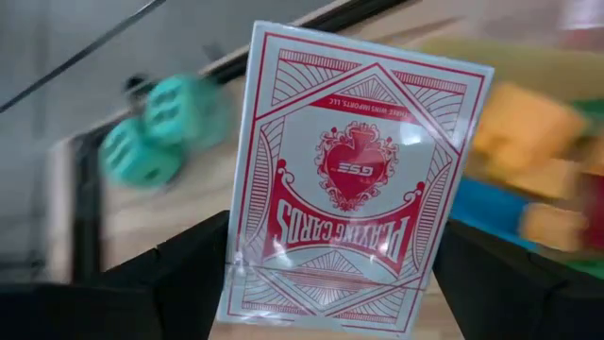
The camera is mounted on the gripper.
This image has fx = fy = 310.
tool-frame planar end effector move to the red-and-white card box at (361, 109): 0.7 centimeters right / 4.2 centimeters up
